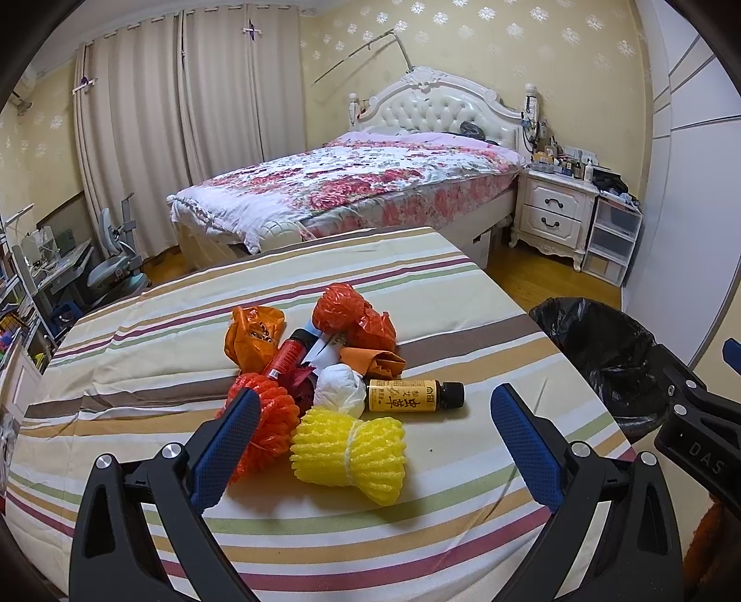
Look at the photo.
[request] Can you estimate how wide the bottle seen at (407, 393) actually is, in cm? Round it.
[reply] Probably around 2 centimetres.
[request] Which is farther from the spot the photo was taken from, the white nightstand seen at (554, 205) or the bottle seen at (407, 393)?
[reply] The farther one is the white nightstand.
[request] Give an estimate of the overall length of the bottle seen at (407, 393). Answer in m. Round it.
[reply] Maybe 0.07 metres.
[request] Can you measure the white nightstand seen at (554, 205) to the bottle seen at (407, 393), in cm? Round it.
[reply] About 175 centimetres apart.
